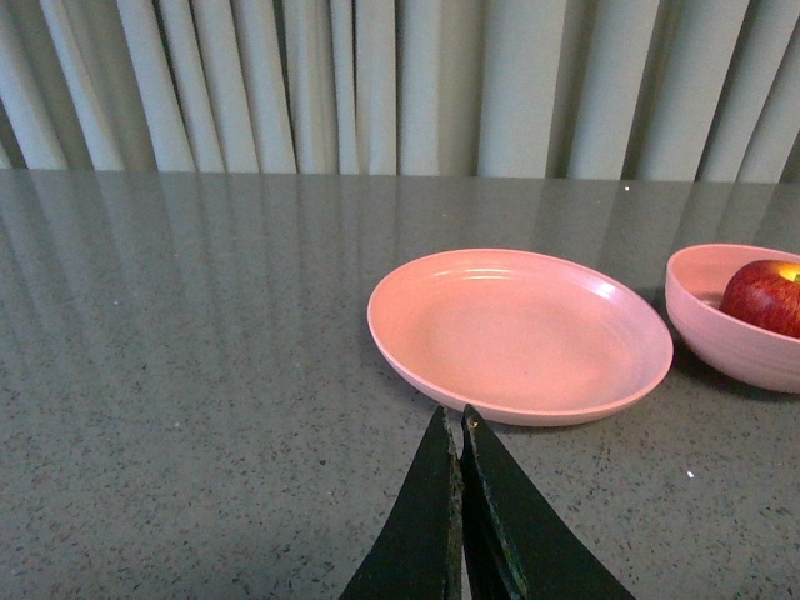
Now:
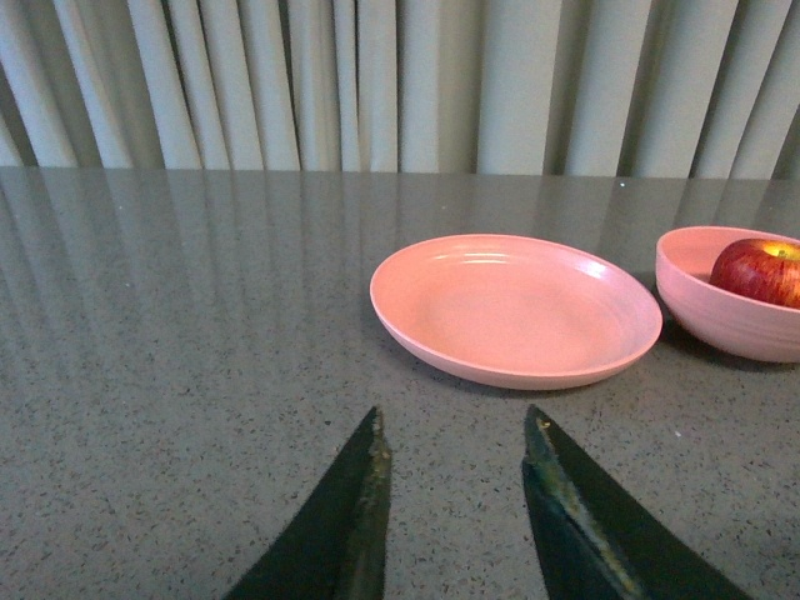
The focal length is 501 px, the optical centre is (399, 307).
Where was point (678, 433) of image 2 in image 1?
[690, 473]
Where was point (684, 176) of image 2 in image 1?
[690, 180]
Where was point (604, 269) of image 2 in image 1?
[611, 289]
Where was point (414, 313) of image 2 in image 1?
[413, 337]
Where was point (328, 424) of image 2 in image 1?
[323, 464]
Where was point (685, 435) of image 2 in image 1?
[698, 476]
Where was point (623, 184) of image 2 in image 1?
[627, 188]
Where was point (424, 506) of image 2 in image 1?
hidden
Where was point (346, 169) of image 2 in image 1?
[344, 172]
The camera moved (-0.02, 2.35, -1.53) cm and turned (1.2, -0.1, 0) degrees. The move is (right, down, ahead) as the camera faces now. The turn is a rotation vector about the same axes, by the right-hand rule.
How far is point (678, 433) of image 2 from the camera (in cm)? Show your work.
Same point in image 1: (690, 473)
Lens distortion: small
Corrected for the turn = (690, 473) rotated by (-1.2, 0.1, 0) degrees = (693, 485)
Shift in y = 485 - 433 = 52 px
Pixels from centre = 485 - 307 = 178 px
Depth = (focal length × move down - pixels from centre × move ahead) / shift = (501 × 2.35 - 178 × (-1.53)) / 52 = (1177.35 - (-272.34)) / 52 = 1449.69 / 52 = 27.9 cm
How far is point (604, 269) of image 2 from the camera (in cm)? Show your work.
Same point in image 1: (611, 289)
Lens distortion: small
Corrected for the turn = (611, 289) rotated by (-1.2, 0.1, 0) degrees = (612, 299)
Shift in y = 299 - 269 = 30 px
Pixels from centre = 299 - 307 = -8 px
Depth = (focal length × move down - pixels from centre × move ahead) / shift = (501 × 2.35 - (-8) × (-1.53)) / 30 = (1177.35 - 12.24) / 30 = 1165.11 / 30 = 38.8 cm
